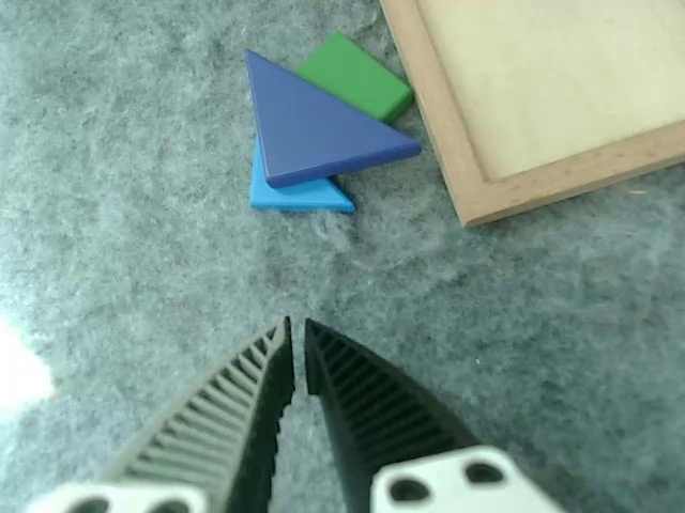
> Need depth of the dark blue triangle at [317, 134] from the camera.
A) 59 millimeters
B) 142 millimeters
C) 221 millimeters
D) 91 millimeters
B
> How do the spot at pixel [147, 141] and the spot at pixel [324, 471] compare, which is closer to the camera?
A) the spot at pixel [324, 471]
B) the spot at pixel [147, 141]
A
> Quick one: depth of the spot at pixel [528, 417]?
A) 75 millimeters
B) 41 millimeters
C) 249 millimeters
D) 137 millimeters
D
> How far is the spot at pixel [324, 471] to the dark blue triangle at [317, 134]?
A) 47 millimeters
B) 100 millimeters
B
> The spot at pixel [211, 465] and the spot at pixel [602, 432]: distance?
A) 108 millimeters
B) 219 millimeters
A
> Of the two, the spot at pixel [211, 465] and the spot at pixel [602, 432], which one is farther back?
A) the spot at pixel [602, 432]
B) the spot at pixel [211, 465]
A
